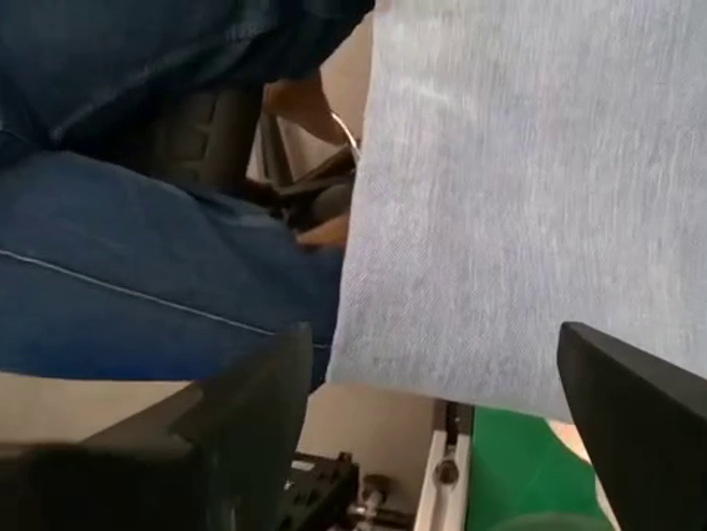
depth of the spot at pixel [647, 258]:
17 cm
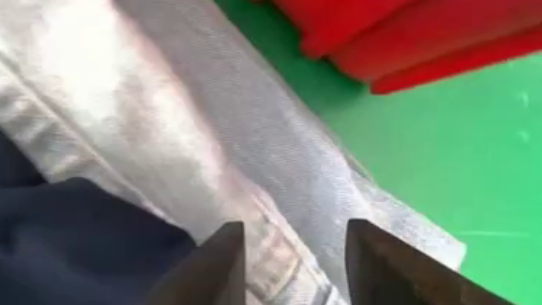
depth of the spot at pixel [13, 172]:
14 cm
